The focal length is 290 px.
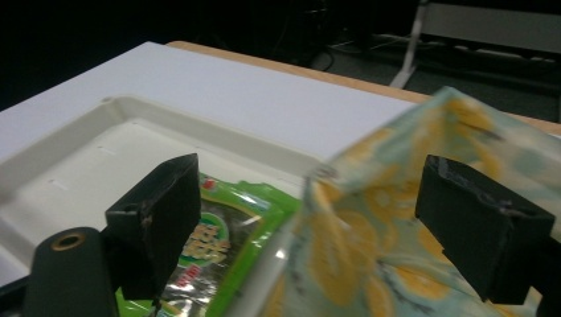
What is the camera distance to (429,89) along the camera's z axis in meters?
1.534

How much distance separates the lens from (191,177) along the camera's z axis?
0.085 metres

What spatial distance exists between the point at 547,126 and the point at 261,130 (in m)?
0.368

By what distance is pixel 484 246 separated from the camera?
2.71 inches

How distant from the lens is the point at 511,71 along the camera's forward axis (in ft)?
5.293

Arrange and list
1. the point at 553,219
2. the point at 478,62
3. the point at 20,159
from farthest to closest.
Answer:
1. the point at 478,62
2. the point at 20,159
3. the point at 553,219

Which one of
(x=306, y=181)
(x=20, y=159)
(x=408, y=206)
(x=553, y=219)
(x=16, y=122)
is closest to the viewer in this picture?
(x=553, y=219)

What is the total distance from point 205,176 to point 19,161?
21.1 cm

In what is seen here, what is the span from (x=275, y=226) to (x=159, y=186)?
0.577 feet

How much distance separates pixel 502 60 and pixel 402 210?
6.577 feet

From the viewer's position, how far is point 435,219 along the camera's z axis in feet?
0.284

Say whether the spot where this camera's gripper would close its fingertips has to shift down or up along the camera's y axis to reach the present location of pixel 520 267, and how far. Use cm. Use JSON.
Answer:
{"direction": "down", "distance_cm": 1.8}

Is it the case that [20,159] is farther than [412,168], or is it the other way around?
[20,159]

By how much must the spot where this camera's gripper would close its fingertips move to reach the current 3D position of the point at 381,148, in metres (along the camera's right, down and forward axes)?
(0.046, -0.012, 0.044)

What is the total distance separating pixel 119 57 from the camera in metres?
0.558

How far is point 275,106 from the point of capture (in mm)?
409

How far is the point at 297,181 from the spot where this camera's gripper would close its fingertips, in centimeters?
18.9

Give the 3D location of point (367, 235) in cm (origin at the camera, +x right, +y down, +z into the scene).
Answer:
(6.6, 5.9, 21.8)

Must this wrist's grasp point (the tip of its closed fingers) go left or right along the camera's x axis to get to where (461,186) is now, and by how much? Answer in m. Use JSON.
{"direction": "right", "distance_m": 0.039}

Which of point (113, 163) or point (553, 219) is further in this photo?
point (113, 163)

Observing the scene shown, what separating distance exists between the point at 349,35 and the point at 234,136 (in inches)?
73.47

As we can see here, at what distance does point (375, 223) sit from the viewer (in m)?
0.228

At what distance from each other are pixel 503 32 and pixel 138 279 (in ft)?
5.769

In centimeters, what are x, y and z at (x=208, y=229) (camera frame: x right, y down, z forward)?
(-6.1, 6.0, 24.4)

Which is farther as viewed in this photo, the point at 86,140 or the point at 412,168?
the point at 86,140

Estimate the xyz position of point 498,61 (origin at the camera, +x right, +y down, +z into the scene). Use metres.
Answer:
(1.304, -0.579, 1.705)

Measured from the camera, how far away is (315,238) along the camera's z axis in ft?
0.490
